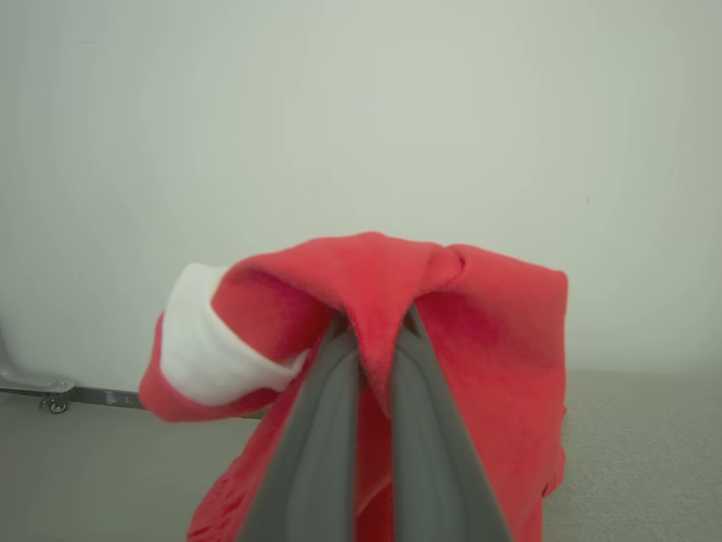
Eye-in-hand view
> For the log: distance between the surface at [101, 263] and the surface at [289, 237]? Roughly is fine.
Approximately 458 mm.
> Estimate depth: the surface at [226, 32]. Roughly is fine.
Approximately 683 mm.
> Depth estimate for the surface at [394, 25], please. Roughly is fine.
Approximately 653 mm.
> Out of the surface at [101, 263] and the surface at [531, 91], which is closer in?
The surface at [531, 91].
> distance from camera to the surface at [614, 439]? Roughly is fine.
Approximately 441 mm.
